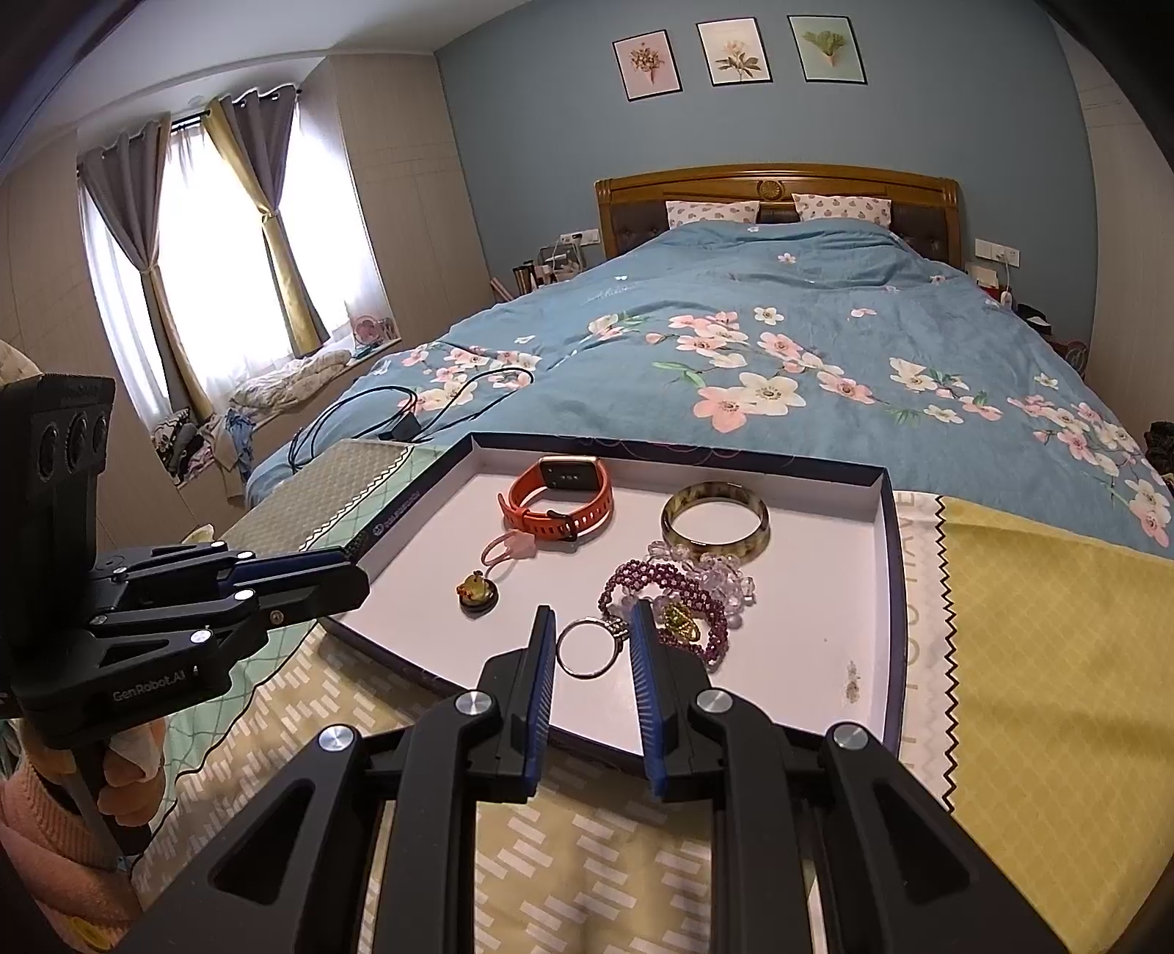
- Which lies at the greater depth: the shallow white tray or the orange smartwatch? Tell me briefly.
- Looks like the orange smartwatch.
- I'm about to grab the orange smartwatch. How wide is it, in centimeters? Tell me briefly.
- It measures about 6.8 centimetres.
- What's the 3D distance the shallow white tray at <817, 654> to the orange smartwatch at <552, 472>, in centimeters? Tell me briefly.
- My estimate is 19.9 centimetres.
